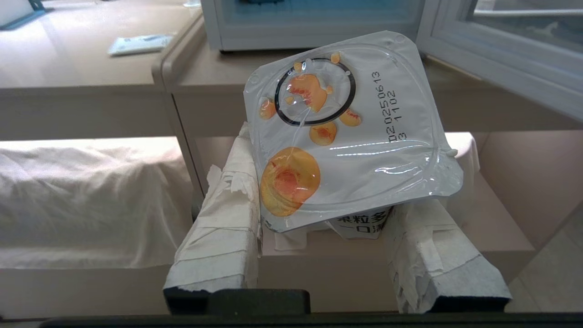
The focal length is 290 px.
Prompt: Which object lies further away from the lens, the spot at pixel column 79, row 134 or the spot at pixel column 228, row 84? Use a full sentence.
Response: Seen from the camera, of the spot at pixel column 79, row 134 and the spot at pixel column 228, row 84 the further one is the spot at pixel column 79, row 134.

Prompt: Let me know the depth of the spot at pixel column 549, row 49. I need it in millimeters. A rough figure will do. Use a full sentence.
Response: The depth of the spot at pixel column 549, row 49 is 324 millimeters.

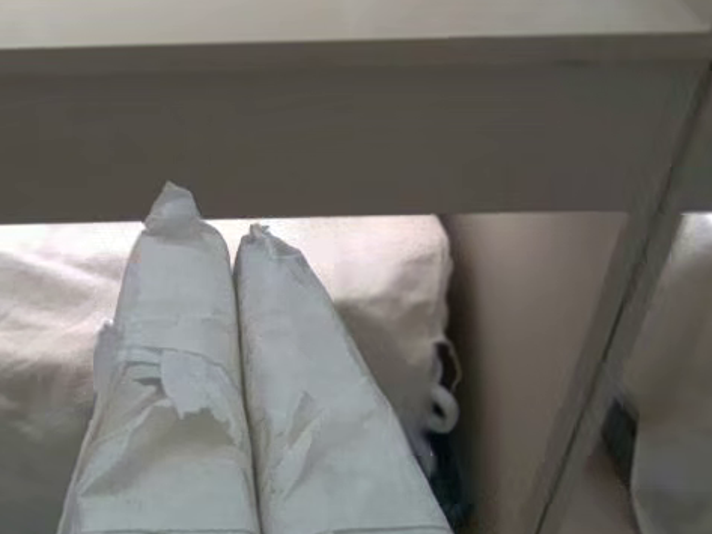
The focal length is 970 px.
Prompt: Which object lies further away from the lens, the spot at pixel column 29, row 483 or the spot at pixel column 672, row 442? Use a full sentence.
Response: Seen from the camera, of the spot at pixel column 29, row 483 and the spot at pixel column 672, row 442 the further one is the spot at pixel column 672, row 442.

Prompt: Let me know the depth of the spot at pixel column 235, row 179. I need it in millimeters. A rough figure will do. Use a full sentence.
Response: The depth of the spot at pixel column 235, row 179 is 494 millimeters.

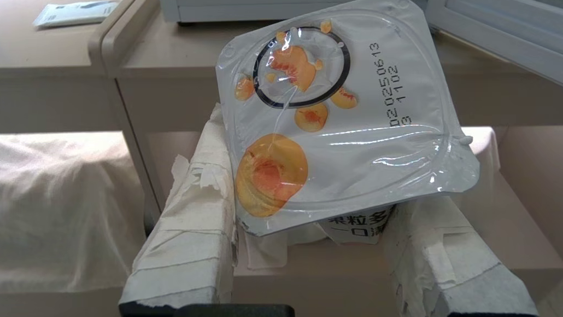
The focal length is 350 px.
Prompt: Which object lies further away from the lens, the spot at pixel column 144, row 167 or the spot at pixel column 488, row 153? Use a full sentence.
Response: Seen from the camera, of the spot at pixel column 144, row 167 and the spot at pixel column 488, row 153 the further one is the spot at pixel column 488, row 153.

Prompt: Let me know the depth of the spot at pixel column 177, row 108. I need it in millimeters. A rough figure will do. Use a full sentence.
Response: The depth of the spot at pixel column 177, row 108 is 448 millimeters.

